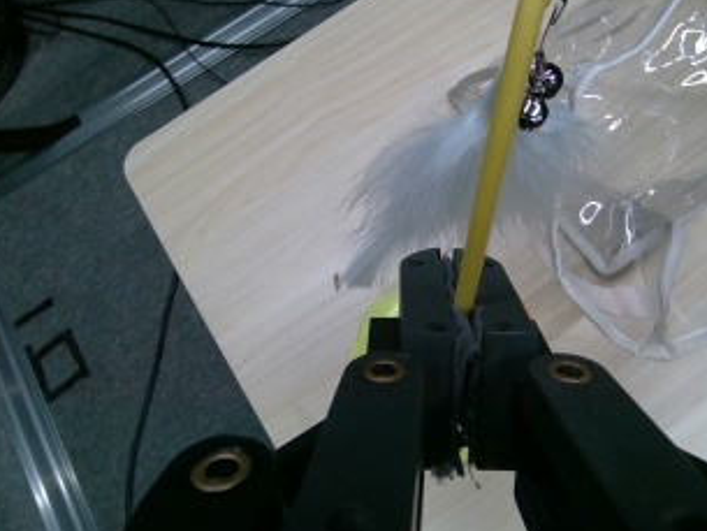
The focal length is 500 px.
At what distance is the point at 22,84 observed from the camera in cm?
133.7

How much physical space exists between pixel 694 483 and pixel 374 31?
47.9cm

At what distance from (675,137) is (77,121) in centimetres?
130.0

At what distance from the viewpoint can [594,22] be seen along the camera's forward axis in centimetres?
42.3

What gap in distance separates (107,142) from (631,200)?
3.950 feet

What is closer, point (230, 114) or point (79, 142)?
point (230, 114)

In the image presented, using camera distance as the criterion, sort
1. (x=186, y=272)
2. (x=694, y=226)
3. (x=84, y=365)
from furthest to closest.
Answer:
1. (x=84, y=365)
2. (x=186, y=272)
3. (x=694, y=226)

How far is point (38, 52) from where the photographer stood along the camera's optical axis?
135.0 centimetres

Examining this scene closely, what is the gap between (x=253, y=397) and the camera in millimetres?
413

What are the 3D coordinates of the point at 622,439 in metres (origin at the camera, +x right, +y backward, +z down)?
(0.032, -0.057, 0.021)

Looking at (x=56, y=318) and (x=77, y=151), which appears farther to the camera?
(x=77, y=151)

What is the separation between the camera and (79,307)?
116.6cm

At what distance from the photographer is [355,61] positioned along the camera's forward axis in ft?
1.511

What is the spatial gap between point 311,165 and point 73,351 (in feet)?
3.090

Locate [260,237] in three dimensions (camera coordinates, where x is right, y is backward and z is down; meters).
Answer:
(-0.078, -0.441, -0.024)

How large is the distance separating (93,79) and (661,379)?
1.390 meters

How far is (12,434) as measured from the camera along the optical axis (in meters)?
1.127

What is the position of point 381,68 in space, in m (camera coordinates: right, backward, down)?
(0.026, -0.454, -0.179)

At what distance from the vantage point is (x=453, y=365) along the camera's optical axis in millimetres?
87

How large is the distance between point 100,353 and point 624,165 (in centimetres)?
109.7

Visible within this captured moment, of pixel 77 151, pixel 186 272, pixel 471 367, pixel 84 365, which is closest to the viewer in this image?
pixel 471 367

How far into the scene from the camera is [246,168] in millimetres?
458

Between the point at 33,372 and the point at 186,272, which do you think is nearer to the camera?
the point at 186,272
